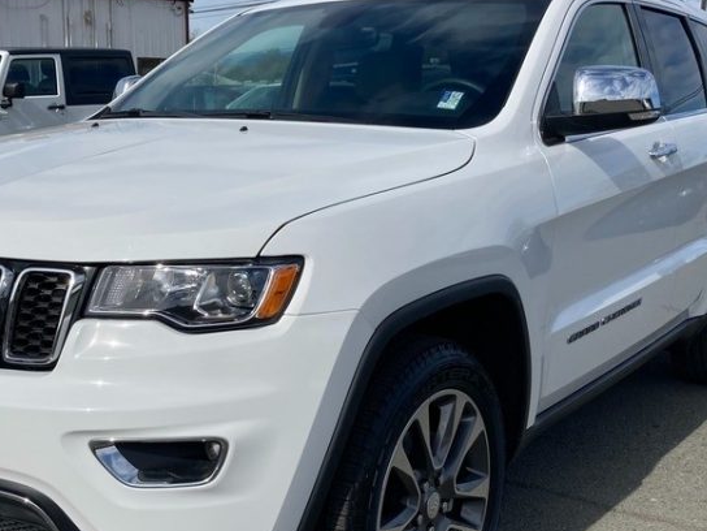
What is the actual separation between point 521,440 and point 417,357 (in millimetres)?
728

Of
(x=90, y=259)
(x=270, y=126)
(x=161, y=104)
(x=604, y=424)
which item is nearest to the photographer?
(x=90, y=259)

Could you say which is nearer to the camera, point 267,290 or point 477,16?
point 267,290

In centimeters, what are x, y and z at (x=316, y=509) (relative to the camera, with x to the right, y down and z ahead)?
(-8, 54, 231)

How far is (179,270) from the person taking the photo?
222cm

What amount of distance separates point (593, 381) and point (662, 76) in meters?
1.47

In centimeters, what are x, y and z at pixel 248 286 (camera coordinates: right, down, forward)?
(-23, 5, 224)

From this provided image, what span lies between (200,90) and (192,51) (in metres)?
0.45

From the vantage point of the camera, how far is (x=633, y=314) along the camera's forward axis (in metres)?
3.87

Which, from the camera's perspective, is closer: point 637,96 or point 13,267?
point 13,267

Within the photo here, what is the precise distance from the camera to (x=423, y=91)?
134 inches

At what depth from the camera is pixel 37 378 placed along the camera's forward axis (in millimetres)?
2218

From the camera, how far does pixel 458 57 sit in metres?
3.49

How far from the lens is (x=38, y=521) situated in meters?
2.24

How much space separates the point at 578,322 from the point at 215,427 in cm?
162

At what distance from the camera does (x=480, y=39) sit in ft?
11.6

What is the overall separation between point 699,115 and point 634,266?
1.17m

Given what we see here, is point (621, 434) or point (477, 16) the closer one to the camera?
point (477, 16)

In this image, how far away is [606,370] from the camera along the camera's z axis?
12.3 feet

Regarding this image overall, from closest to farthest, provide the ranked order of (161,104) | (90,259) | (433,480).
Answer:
(90,259), (433,480), (161,104)

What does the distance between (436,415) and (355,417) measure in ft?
1.41

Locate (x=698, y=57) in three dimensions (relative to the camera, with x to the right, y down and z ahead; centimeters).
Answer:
(159, -96, 495)

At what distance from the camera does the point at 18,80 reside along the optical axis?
1258cm
